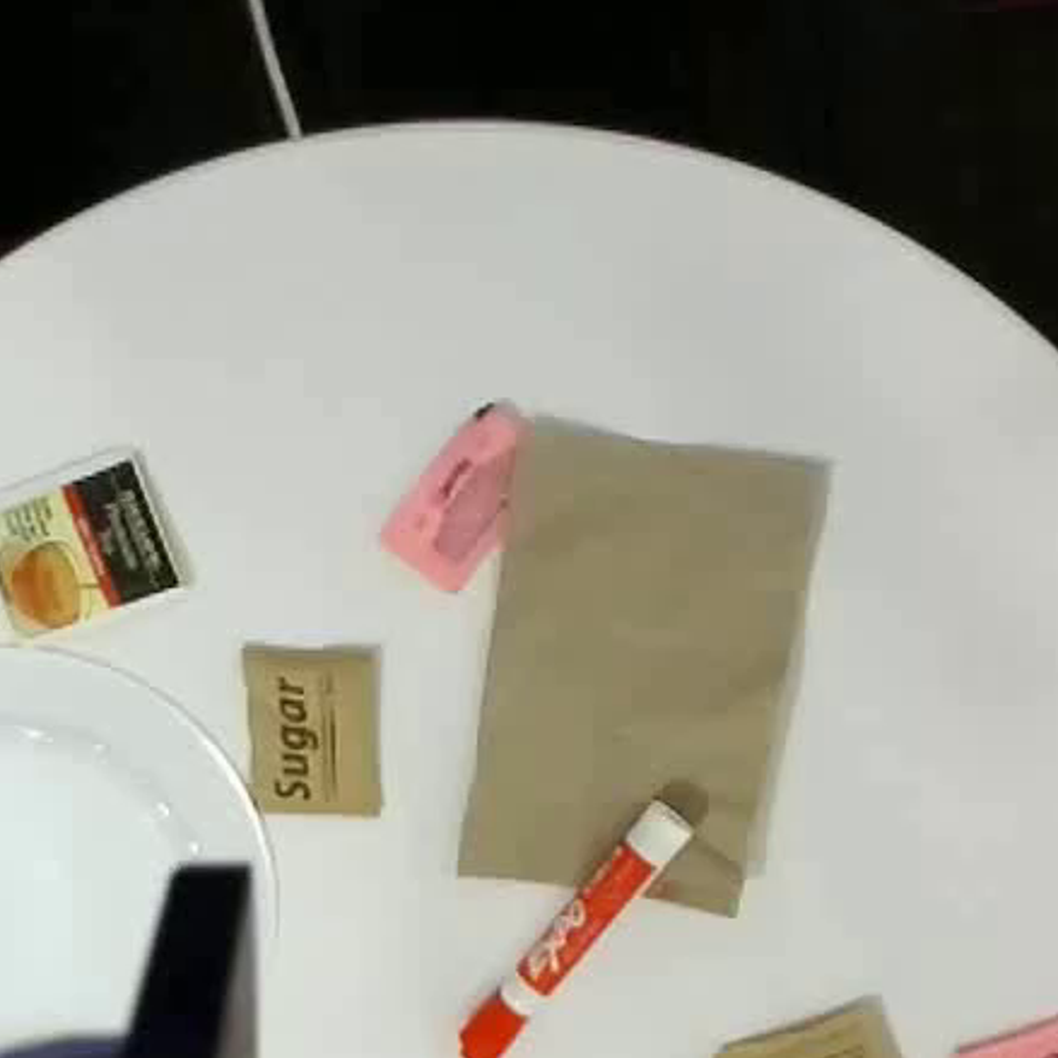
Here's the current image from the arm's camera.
What's the camera's distance to the white desk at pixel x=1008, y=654 (meters)? Leave out the unit.
0.624
How broad is the Sugar packet (meters)? Leave out the unit.
0.047
What's the range from the camera to the tan sheet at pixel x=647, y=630 (meters)? Leave out the unit.
0.621
What's the 3D distance the red marker at pixel x=574, y=931 to the tan sheet (meters)? Leave out the unit.
0.112
Give the 3D distance separating the white desk and the Sugar packet at pixel x=314, y=731. [meters] Leave out the unit.
0.247
